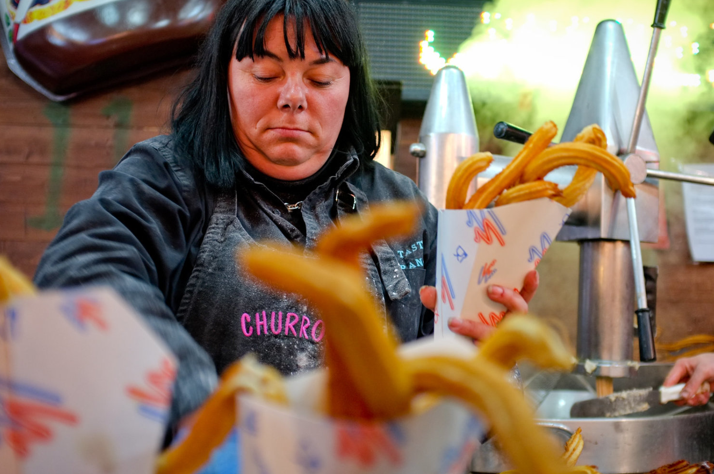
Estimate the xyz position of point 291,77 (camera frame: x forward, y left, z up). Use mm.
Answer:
(1133, 111, 270)

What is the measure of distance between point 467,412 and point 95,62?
8.71 feet

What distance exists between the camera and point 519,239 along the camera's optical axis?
1.06 m

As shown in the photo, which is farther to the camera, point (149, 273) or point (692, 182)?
point (692, 182)

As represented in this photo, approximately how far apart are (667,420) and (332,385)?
1.38 meters

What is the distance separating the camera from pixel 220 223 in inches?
46.2

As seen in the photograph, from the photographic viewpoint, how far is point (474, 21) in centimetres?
263

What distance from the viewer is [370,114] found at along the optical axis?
1411mm

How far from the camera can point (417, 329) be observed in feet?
4.47

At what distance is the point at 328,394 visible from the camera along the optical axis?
0.41 meters

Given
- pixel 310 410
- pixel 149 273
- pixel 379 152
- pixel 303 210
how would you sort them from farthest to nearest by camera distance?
pixel 379 152
pixel 303 210
pixel 149 273
pixel 310 410

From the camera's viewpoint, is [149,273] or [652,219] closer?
[149,273]

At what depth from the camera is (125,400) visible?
0.41 metres

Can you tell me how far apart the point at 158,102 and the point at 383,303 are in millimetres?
1989

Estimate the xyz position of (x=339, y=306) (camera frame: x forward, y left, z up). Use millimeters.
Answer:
(351, 9, -37)

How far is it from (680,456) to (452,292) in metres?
0.87

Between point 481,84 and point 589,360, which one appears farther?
point 481,84

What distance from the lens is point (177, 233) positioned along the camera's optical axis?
1.11 meters

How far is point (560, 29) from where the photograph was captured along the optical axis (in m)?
2.74

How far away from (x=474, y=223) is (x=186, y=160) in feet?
1.72

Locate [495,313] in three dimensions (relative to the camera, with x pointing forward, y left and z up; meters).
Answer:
(1.08, -0.23, -0.12)

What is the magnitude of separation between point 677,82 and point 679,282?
0.85m

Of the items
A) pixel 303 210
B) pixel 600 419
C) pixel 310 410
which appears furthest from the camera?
pixel 600 419
